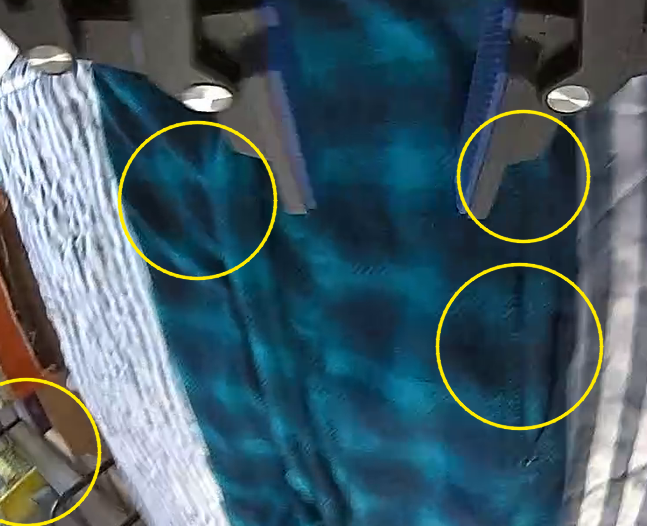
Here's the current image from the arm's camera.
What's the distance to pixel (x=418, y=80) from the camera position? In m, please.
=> 0.194 metres
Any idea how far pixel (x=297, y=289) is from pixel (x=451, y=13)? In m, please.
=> 0.161 metres
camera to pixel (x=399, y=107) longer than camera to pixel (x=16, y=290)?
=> no
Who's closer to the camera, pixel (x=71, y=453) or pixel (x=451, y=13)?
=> pixel (x=451, y=13)
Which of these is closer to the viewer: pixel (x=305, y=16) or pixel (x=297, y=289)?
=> pixel (x=305, y=16)
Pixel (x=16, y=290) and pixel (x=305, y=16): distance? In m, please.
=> 2.017 metres
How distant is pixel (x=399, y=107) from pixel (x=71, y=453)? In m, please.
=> 2.493 metres
